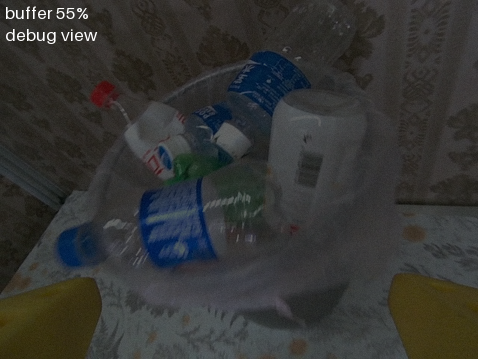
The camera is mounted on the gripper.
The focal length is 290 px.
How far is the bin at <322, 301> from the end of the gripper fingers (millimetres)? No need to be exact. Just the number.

299

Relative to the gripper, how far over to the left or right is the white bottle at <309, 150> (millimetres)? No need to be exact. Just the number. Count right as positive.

47

